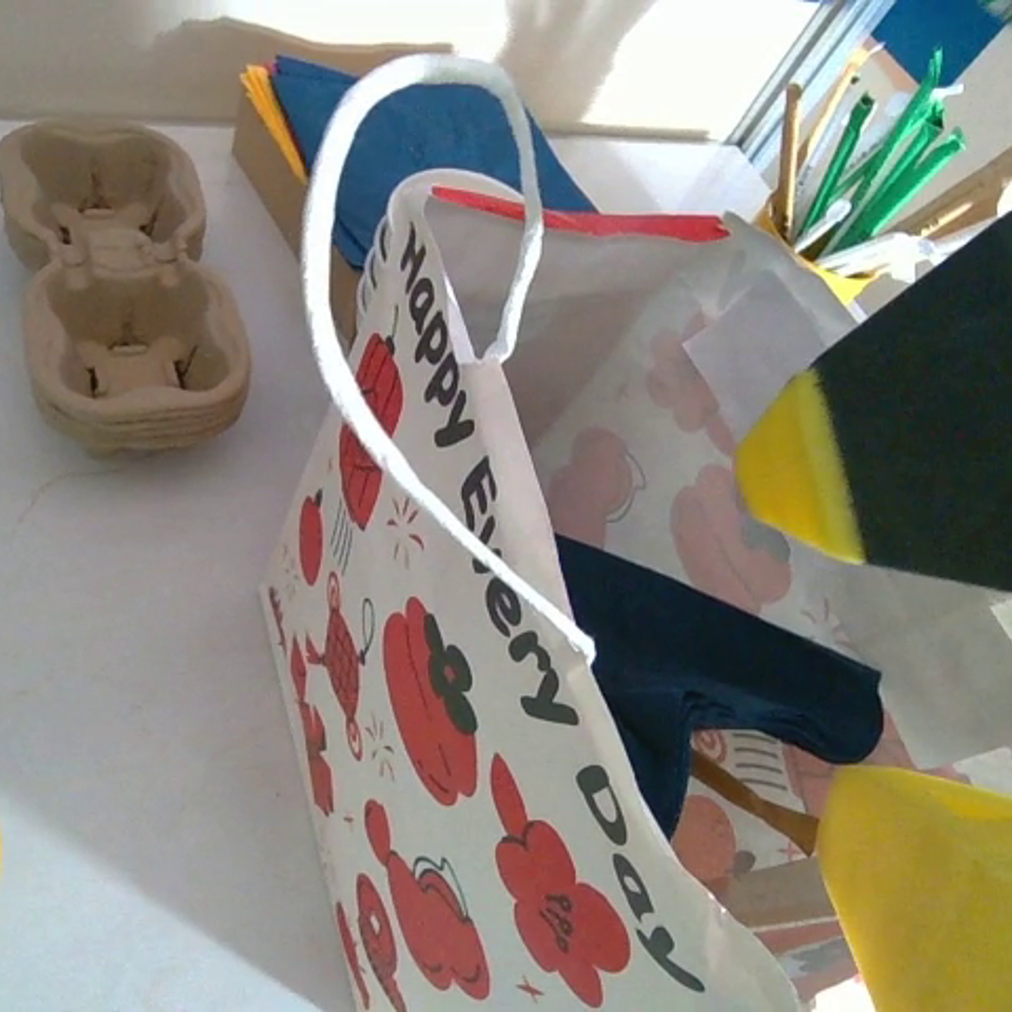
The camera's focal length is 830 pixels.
Q: the brown moulded-pulp two-cup carrier broader than 20 centimeters
Yes or no?
A: No.
Q: Tell me how far into the scene the brown moulded-pulp two-cup carrier sits, measured from the camera.
A: Approximately 45 centimeters.
Q: Camera distance of the bag at (496,854)?
A: Approximately 20 centimeters.
